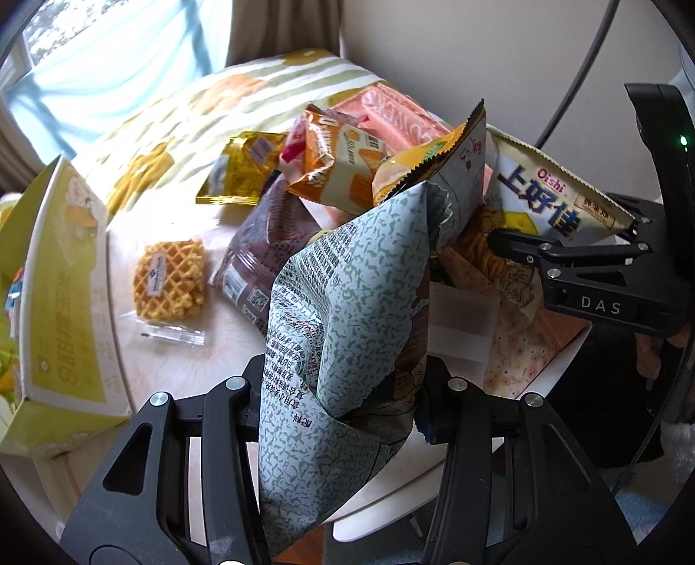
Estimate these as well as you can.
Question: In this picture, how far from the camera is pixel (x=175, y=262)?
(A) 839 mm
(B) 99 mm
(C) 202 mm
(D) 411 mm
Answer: C

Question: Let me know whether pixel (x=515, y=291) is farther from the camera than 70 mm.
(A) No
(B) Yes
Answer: B

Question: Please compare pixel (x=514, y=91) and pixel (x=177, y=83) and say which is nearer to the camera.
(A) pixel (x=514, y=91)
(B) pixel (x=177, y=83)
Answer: A

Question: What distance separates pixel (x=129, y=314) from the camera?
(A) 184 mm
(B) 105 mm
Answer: A

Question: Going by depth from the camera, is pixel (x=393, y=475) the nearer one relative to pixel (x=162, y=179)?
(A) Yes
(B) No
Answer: A

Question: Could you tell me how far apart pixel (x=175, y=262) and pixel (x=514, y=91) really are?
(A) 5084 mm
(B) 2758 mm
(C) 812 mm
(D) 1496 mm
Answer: C

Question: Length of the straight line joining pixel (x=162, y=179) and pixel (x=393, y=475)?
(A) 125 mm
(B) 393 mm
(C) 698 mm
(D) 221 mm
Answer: C

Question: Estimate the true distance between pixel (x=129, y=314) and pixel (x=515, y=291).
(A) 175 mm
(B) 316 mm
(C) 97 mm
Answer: B

